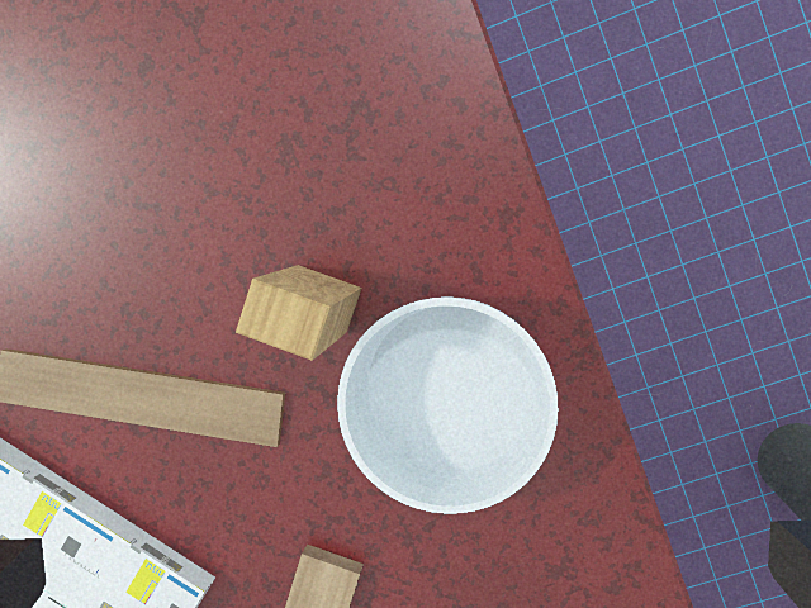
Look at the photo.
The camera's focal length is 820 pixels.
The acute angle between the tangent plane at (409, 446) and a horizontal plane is 0 degrees.
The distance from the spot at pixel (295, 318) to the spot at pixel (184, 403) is 10 centimetres.
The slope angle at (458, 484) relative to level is 82 degrees.
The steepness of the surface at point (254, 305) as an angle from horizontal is 1 degree.
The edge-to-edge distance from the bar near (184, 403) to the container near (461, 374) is 3 centimetres.
